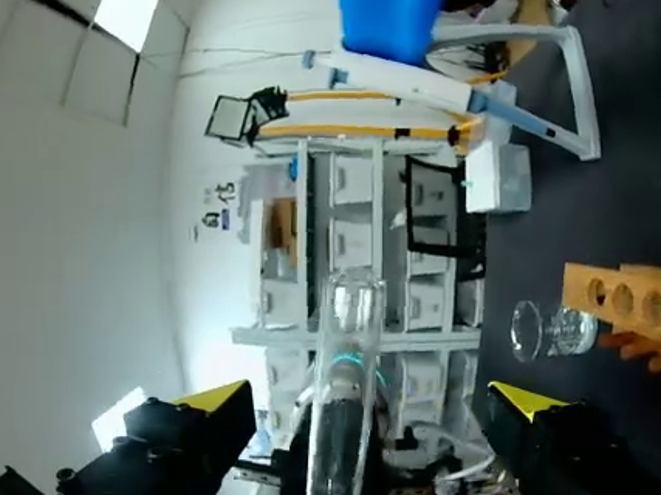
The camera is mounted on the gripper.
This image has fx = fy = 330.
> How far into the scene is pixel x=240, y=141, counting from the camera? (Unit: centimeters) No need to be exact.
160 cm from the camera.
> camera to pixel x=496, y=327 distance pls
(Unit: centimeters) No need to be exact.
That's 54 cm.
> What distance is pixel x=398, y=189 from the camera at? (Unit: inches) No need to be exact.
It's 83 in away.
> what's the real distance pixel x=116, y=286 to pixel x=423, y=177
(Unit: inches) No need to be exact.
The distance is about 81 in.
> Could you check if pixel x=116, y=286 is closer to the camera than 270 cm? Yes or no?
Yes
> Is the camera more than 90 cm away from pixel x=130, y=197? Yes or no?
Yes
